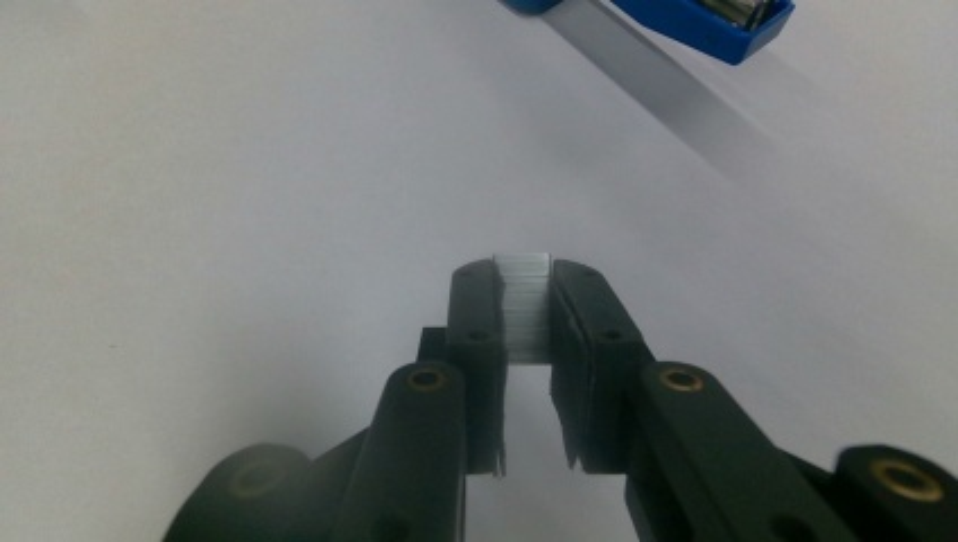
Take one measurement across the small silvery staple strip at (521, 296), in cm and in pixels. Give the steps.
True span ≈ 2.0 cm
Endpoints: (521, 254), (521, 362)
Span in the image = 362 - 254 = 108 px
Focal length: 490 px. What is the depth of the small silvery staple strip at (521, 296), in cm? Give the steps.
Depth = focal length × true span / span in the image = 490 × 2.0 / 108 = 9.1 cm
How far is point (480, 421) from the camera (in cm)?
7.4
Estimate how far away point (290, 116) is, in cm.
18.9
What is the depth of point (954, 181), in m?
0.173
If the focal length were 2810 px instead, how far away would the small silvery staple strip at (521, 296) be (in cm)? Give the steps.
Depth = focal length × true span / span in the image = 2810 × 2.0 / 108 = 52.0 cm
